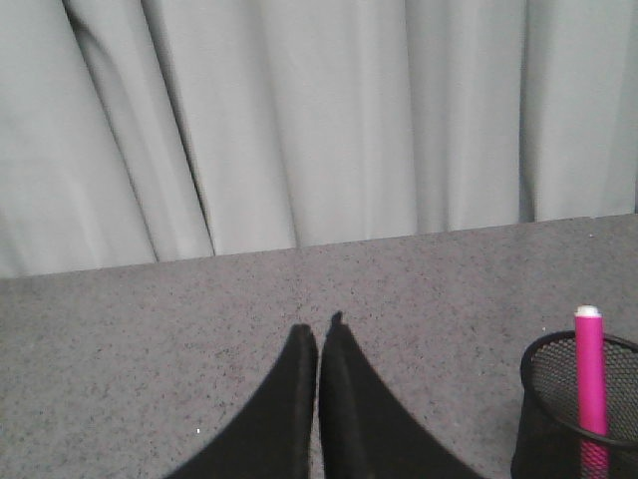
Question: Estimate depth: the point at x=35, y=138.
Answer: 54.6 cm.

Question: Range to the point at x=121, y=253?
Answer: 60.8 cm.

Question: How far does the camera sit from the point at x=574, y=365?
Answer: 32.1 cm.

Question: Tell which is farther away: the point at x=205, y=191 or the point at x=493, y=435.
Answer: The point at x=205, y=191.

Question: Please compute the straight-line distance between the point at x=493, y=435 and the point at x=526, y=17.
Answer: 43.6 cm.

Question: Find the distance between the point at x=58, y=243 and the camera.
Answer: 60.6 cm.

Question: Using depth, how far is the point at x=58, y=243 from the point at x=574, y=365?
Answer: 56.6 cm.

